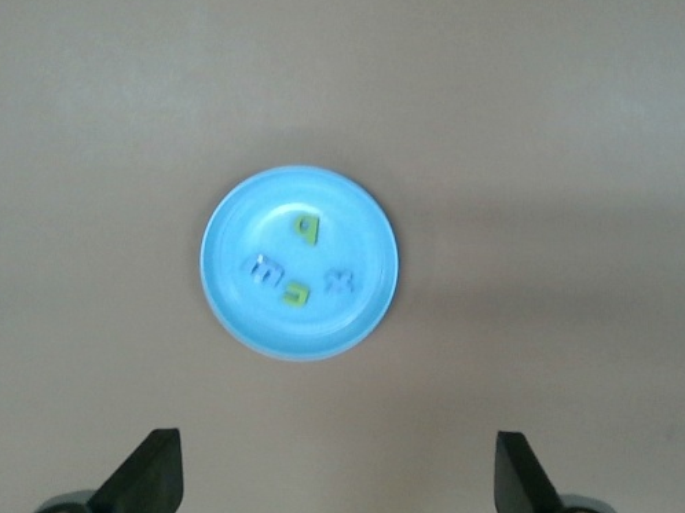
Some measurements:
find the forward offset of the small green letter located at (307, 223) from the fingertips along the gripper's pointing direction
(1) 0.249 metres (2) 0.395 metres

2

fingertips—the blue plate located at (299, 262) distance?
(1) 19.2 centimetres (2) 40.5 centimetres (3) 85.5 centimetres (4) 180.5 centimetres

2

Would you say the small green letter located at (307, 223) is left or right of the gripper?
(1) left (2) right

1

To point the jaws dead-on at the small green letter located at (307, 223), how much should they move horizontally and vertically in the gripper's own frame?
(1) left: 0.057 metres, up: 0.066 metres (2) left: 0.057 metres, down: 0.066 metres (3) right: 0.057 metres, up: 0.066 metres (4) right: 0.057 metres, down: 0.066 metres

1

